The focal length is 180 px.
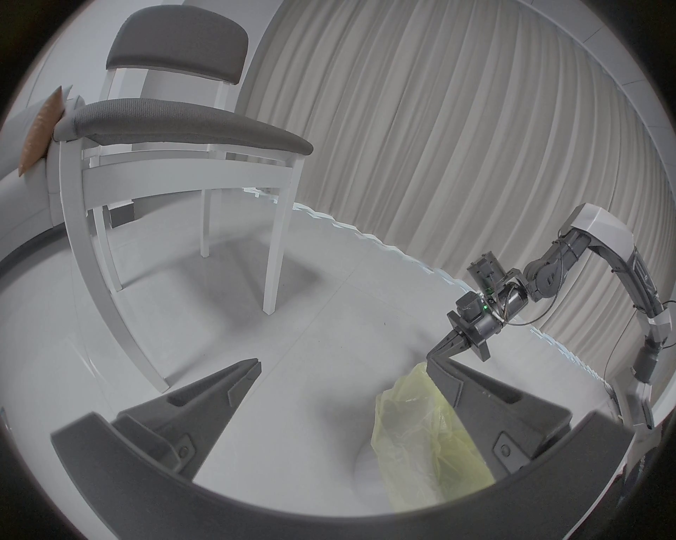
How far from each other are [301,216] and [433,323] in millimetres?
1131

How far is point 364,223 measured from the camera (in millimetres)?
1340

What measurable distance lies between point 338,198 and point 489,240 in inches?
45.41

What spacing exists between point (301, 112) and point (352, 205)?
0.91 meters

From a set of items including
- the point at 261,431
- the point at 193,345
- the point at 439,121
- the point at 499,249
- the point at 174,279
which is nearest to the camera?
the point at 261,431

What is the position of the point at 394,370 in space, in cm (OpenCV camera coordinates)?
(16.1, 28.6, 47.2)

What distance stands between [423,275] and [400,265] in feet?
0.54

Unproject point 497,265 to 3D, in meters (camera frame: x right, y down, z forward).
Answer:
(0.303, -0.010, 0.281)

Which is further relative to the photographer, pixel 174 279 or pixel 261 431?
pixel 174 279

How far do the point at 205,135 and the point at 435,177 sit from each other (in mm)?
1306

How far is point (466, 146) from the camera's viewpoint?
89.4 centimetres

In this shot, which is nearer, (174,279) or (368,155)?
(174,279)

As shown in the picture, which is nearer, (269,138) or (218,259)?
(269,138)

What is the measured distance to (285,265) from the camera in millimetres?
731

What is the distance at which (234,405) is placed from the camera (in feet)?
0.21

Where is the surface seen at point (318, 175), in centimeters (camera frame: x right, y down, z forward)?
(-15.8, -75.3, 133.5)

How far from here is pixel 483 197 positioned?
3.217 ft

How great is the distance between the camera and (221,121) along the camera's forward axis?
0.13 metres

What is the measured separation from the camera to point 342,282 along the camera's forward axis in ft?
2.50

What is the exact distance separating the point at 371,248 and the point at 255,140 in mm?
1087

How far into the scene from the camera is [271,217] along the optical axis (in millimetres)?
1135

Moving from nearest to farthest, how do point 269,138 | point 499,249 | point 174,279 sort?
1. point 269,138
2. point 174,279
3. point 499,249

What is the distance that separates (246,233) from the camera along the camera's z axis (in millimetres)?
852
